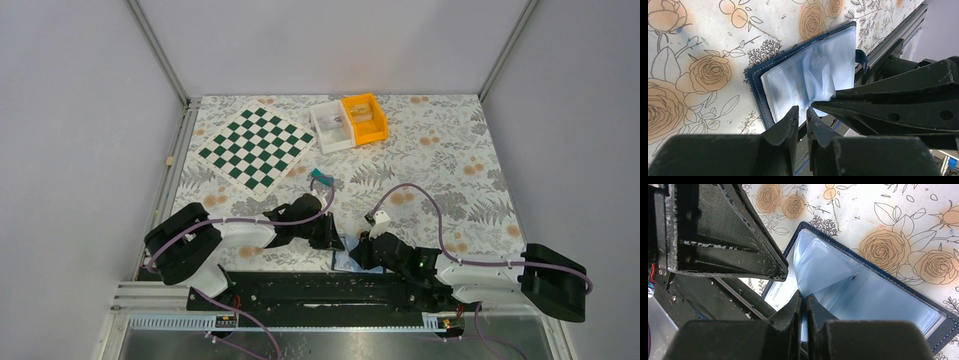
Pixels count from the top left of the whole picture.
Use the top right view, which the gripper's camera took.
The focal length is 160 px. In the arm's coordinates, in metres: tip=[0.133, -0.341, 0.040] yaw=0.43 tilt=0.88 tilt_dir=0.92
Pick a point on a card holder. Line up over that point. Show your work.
Card holder: at (805, 75)
Where the gripper would land: (788, 102)
Error right in the picture ~ 0.021 m
Error up in the picture ~ 0.024 m
Picture right, in the arm's axes = (cos(yaw), sin(yaw)) = (cos(0.43), sin(0.43)) = (0.909, 0.417)
Picture up, in the arm's axes = (-sin(yaw), cos(yaw)) = (-0.417, 0.909)
Move = error right * picture right + error up * picture up = 0.021 * (0.909, 0.417) + 0.024 * (-0.417, 0.909) = (0.009, 0.031) m
New position = tip + move = (0.133, -0.341) + (0.009, 0.031) = (0.142, -0.310) m
Distance to move = sqrt(0.009**2 + 0.031**2) = 0.032 m
Lined up already (within 0.02 m)? 0.032 >= 0.02, so no
